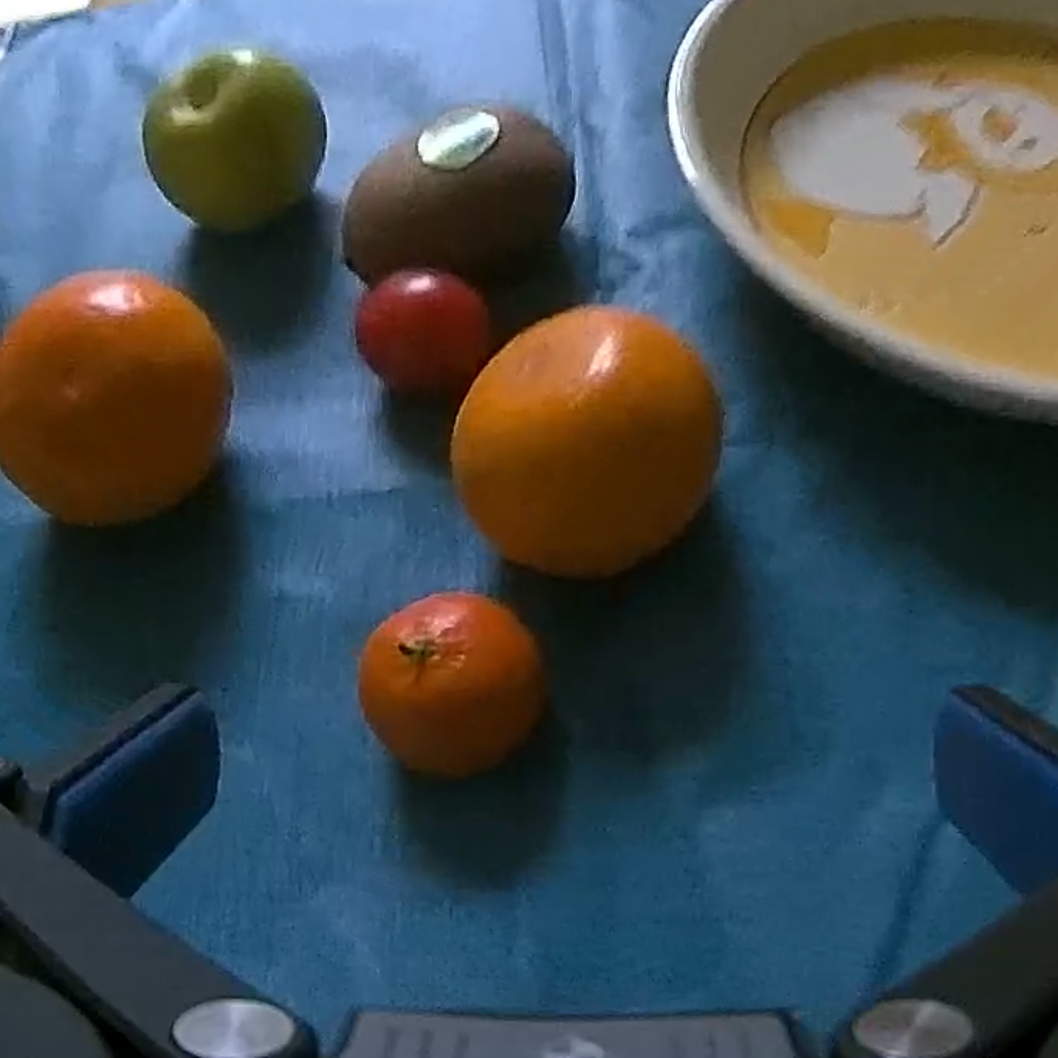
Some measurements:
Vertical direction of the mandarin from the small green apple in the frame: down
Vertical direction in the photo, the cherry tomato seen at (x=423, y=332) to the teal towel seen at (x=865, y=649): down.
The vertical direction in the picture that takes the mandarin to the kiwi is up.
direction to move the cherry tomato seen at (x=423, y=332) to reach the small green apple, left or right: left
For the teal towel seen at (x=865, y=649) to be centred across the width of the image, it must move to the left.
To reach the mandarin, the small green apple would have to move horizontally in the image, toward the right.
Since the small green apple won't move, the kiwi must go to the left in the image to meet it.
